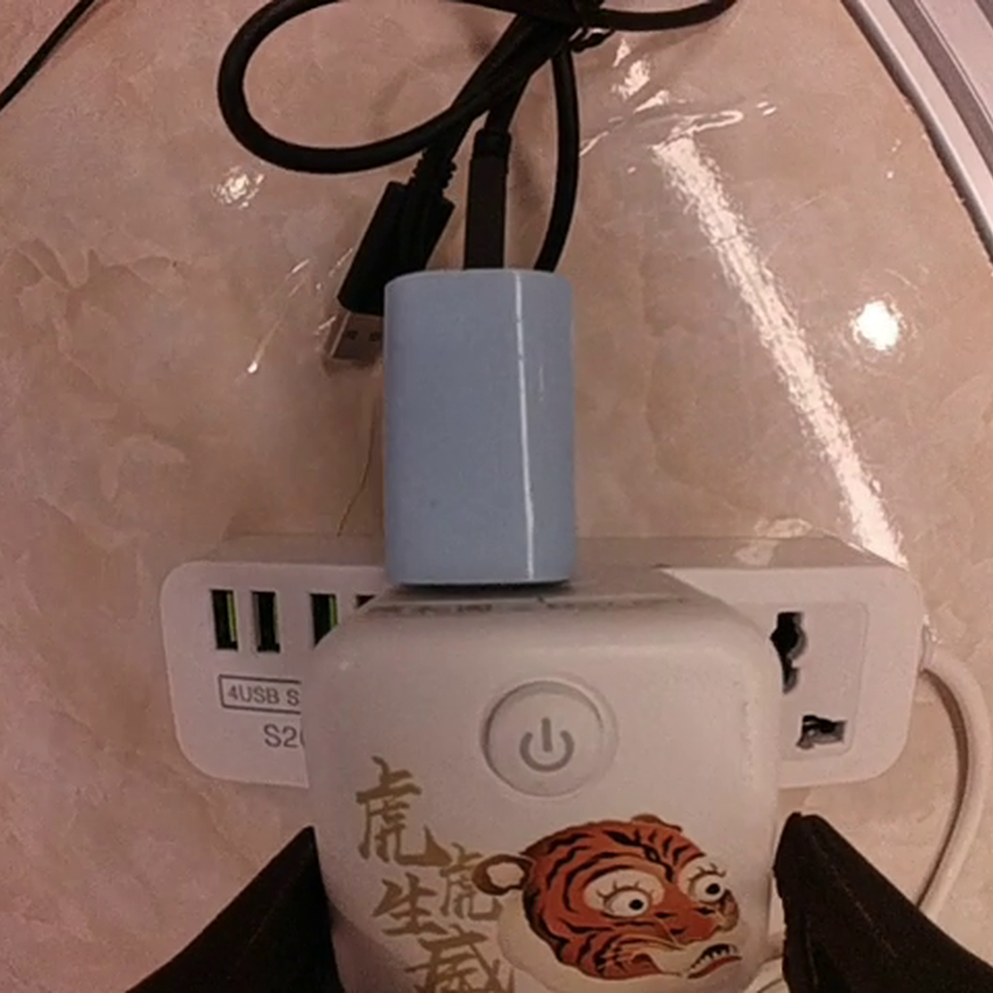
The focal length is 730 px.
Q1. If this photo were turned upside down, would the tiger sticker located at (613,900) show up to the right or left of the power strip located at (249,611)?
A1. left

Q2. Suppose the robot spins its wrist half a turn around the camera's viewing axis. Would the power strip located at (249,611) then appear right or left of the tiger sticker located at (613,900)?
A2. right

Q3. Taking the top-left corner as the origin, which would have the maximum y pixel coordinate, the tiger sticker located at (613,900) or the power strip located at (249,611)?
A3. the tiger sticker

